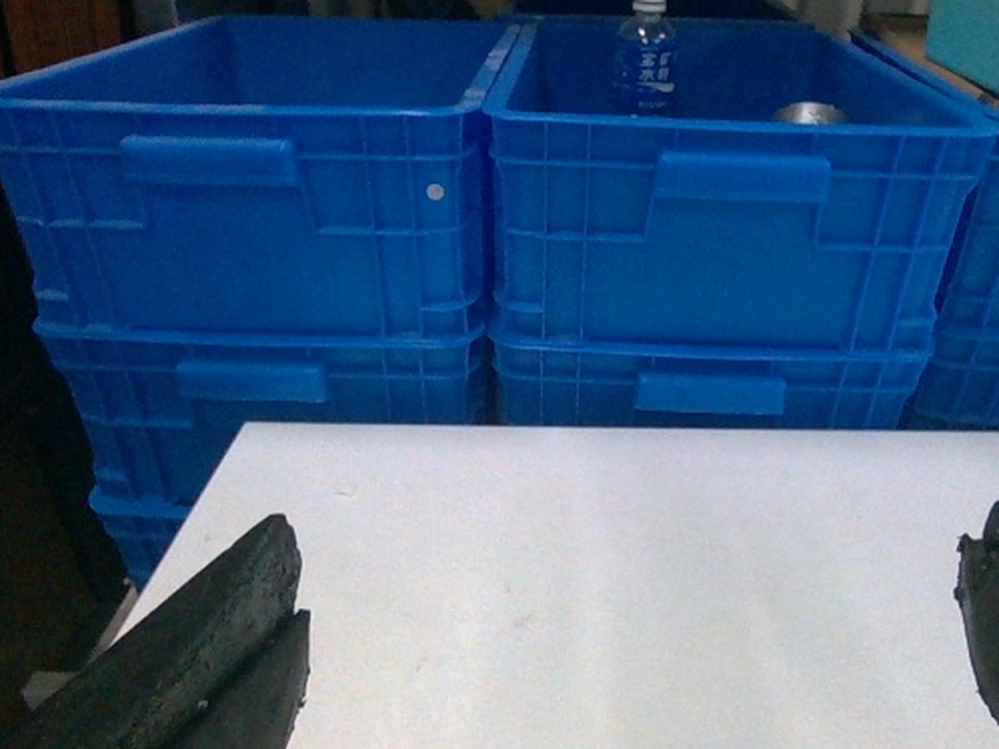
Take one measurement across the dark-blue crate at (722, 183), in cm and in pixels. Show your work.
Real span ≈ 29.8 cm
Edges: (494, 175), (967, 192)
Span in the image = √((967 − 494)² + (192 − 175)²) = 473 px
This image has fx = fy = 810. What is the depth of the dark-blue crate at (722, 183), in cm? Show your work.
Distance = focal length × real span / span in the image = 810 × 29.8 / 473 = 51.0 cm
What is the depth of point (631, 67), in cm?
78.1
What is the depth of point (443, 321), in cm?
55.0
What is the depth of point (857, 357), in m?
0.562
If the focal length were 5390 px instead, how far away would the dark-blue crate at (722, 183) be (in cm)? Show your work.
Distance = focal length × real span / span in the image = 5390 × 29.8 / 473 = 339.6 cm
